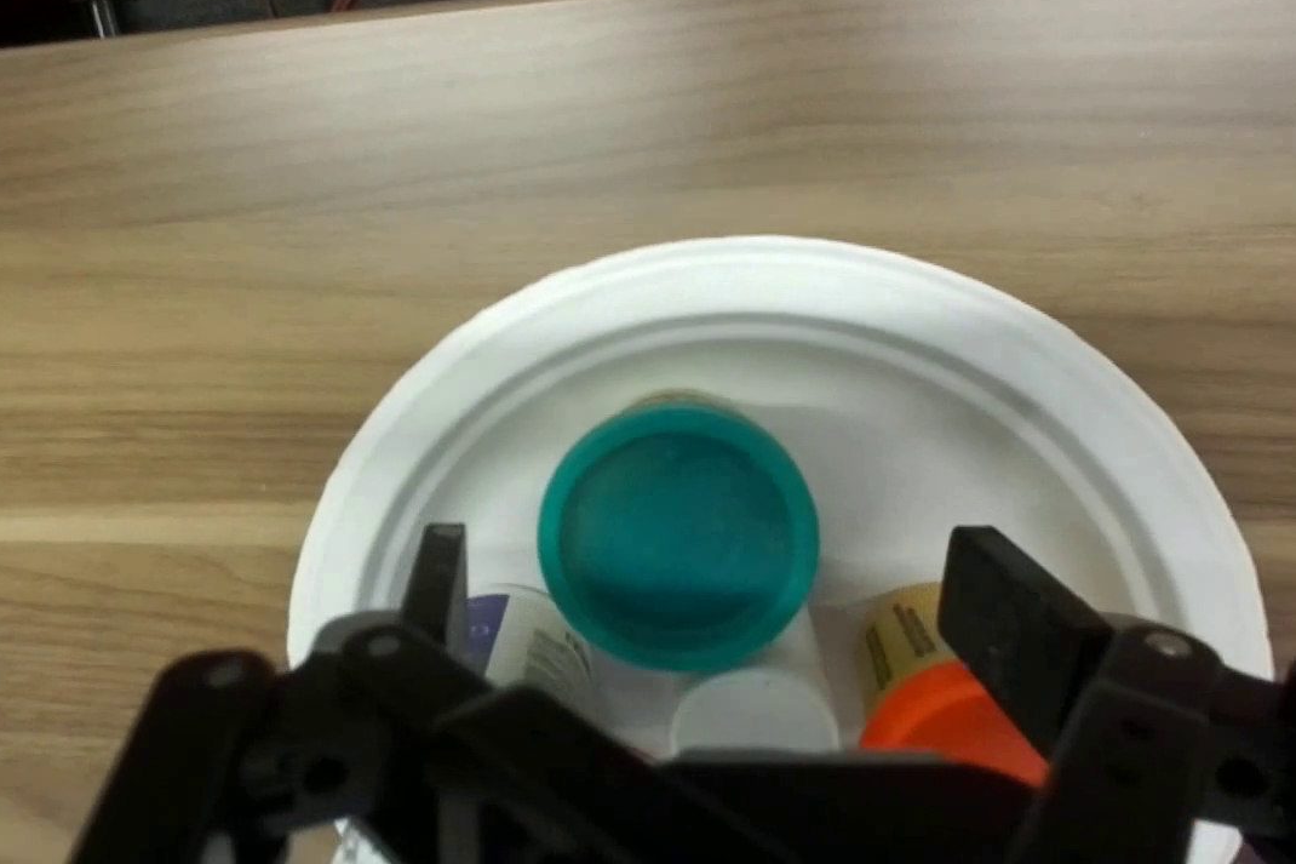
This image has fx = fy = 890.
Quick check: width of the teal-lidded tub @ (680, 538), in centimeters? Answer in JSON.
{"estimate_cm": 5}
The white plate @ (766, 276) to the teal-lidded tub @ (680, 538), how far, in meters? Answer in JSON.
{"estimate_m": 0.06}
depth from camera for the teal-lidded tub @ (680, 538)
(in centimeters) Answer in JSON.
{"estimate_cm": 16}
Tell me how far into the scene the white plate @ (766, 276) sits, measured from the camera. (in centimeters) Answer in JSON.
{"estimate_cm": 18}
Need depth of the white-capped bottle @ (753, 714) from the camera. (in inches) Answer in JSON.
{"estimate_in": 6}
